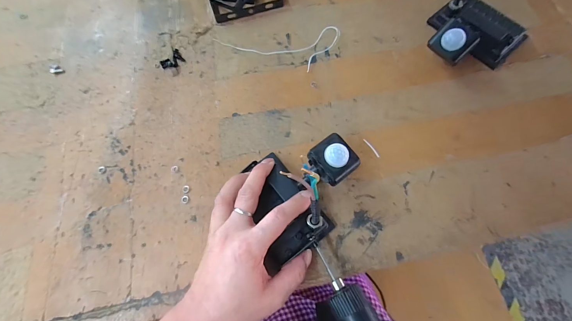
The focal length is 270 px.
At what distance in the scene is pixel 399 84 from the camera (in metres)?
0.35

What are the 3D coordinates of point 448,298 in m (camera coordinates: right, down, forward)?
(0.574, 0.490, 0.987)

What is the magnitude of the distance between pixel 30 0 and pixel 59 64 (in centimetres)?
14.9

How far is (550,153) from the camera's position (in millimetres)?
320

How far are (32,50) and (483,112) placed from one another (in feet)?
1.96

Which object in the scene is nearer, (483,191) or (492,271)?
(483,191)

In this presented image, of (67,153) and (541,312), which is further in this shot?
(541,312)

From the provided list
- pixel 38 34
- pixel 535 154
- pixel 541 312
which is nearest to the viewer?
pixel 535 154

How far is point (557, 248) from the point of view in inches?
42.25

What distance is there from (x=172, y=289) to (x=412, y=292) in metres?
0.95

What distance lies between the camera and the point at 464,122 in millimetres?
329

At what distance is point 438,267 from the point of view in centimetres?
99.6

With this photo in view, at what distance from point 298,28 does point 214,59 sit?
0.13 meters

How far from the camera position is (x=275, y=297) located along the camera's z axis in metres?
0.23

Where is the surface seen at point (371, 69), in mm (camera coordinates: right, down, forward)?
(111, -120, 359)

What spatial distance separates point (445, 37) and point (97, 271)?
45.5 centimetres

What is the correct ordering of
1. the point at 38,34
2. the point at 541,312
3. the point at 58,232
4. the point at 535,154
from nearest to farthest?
the point at 58,232 → the point at 535,154 → the point at 38,34 → the point at 541,312

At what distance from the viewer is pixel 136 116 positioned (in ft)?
1.10

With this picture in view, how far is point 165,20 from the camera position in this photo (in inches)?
15.28

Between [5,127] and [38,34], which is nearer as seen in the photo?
[5,127]

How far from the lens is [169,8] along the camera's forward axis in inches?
15.62

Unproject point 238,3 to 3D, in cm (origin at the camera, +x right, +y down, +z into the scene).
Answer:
(-6.6, -21.9, 37.6)

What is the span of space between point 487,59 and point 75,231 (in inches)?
20.93
